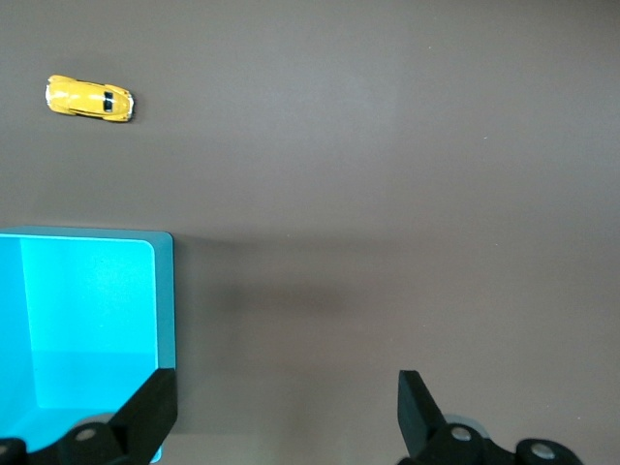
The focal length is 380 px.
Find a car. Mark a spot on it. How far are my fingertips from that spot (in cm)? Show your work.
Where the fingertips would meet: pixel (289, 378), depth ≈ 16.4 cm
Car: pixel (90, 100), depth ≈ 49.1 cm
Ahead = object depth - fingertip depth = 49.1 - 16.4 = 32.7 cm
Right of the fingertips ≈ -28.3 cm
Down from the fingertips ≈ -24.2 cm
Distance = √(ahead² + right² + down²) = √(32.7² + (-28.3)² + (-24.2)²) = 49.6 cm
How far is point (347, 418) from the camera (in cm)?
63.8
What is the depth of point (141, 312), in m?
0.577
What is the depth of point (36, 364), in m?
0.583
